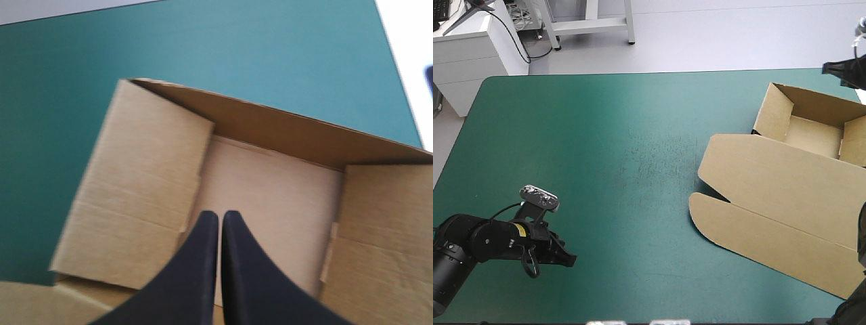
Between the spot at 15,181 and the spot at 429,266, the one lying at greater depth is the spot at 15,181.
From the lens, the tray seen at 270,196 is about 378 mm away.
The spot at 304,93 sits 410 mm from the camera.
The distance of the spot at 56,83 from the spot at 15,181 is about 137 mm.
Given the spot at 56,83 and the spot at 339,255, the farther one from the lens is the spot at 56,83.
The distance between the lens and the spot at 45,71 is 457 mm.
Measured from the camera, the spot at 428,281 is 241 mm away.
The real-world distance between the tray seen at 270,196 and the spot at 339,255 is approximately 90 mm.
